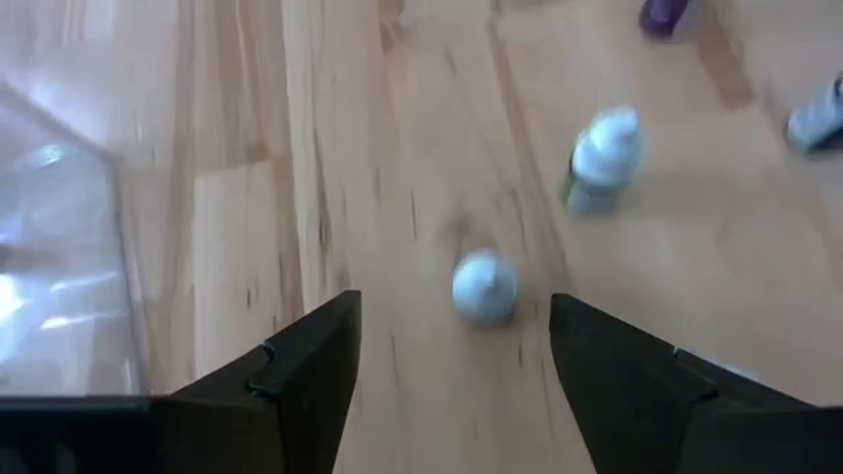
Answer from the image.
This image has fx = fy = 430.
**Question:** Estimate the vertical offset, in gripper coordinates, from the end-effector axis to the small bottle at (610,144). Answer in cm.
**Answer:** up by 4.1 cm

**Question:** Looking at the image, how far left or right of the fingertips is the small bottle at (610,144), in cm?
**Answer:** right by 3.9 cm

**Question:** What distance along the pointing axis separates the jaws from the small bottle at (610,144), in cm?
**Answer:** 1.8 cm

